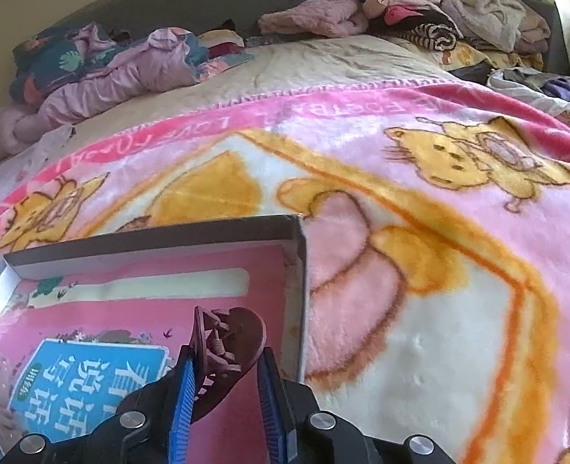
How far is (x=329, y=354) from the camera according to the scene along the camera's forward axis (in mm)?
169

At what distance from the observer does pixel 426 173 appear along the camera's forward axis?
0.295 metres

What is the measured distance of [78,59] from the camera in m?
1.010

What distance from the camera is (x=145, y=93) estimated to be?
41.93 inches

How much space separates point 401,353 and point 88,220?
350mm

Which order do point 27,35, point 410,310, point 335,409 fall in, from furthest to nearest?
point 27,35
point 410,310
point 335,409

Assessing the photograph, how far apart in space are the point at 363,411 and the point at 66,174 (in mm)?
559

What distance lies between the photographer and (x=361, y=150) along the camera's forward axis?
0.350 meters

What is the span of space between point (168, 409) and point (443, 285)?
175 millimetres

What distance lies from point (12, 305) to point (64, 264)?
82 millimetres

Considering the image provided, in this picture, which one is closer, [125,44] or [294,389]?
[294,389]

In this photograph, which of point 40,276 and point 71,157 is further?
point 71,157

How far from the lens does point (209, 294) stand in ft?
0.699

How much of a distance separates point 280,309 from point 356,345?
0.052 m

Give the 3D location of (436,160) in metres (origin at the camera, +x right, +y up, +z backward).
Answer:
(0.161, 0.078, -0.316)

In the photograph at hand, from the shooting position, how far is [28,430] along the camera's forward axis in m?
0.131

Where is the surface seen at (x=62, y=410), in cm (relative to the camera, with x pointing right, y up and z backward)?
(-13.4, -10.8, -14.7)

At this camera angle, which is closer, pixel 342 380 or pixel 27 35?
pixel 342 380

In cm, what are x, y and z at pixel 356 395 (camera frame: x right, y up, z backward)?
(3.8, -7.9, -14.7)

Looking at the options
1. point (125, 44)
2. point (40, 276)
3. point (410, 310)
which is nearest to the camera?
point (410, 310)

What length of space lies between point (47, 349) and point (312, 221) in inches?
9.19

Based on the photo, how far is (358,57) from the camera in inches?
33.35

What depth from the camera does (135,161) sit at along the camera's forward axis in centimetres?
44.9
